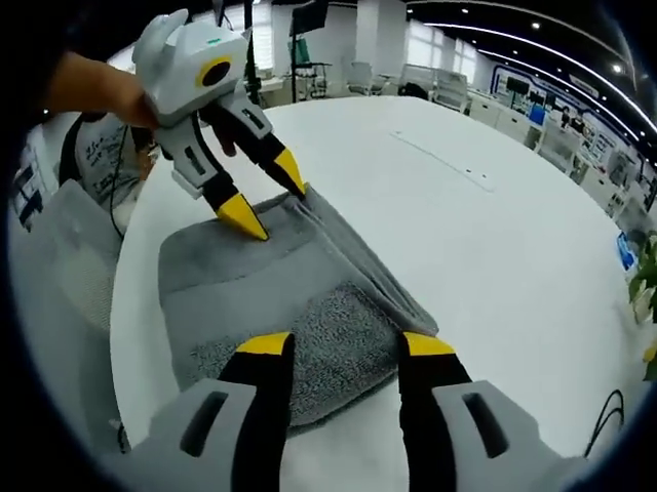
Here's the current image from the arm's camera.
The camera sees the towel at (277, 277) at a depth of 152 mm.
Comparing how far the surface at (507, 132) and the surface at (339, 279) are from the camera, the nearer is the surface at (339, 279).
The vector from the surface at (497, 277) to the towel at (277, 277) has a length of 216 mm.
